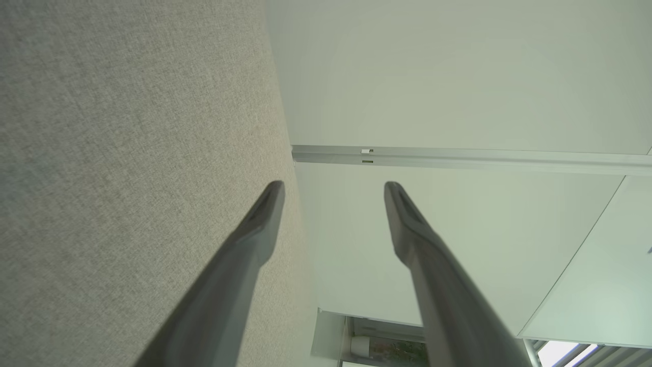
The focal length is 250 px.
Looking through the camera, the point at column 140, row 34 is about 14.0 cm away.
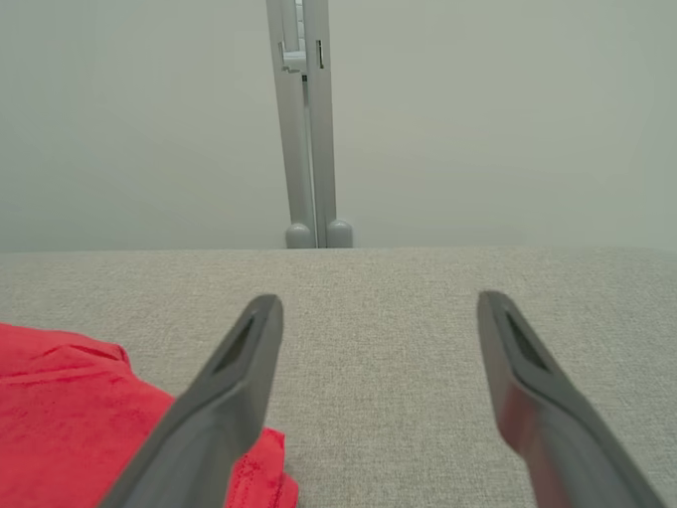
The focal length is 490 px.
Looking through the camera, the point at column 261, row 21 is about 59.6 cm away.
